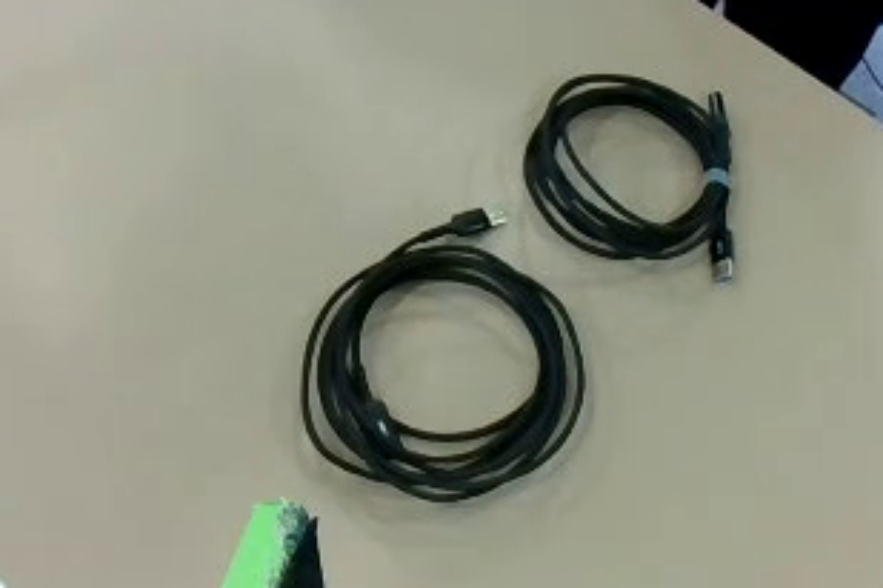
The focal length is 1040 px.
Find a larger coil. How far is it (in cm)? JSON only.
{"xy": [335, 375], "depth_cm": 54.9}
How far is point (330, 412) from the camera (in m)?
0.54
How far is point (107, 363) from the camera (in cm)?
54.7
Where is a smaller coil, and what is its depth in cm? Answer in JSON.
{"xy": [712, 192], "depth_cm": 63.4}
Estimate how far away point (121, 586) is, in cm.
48.8
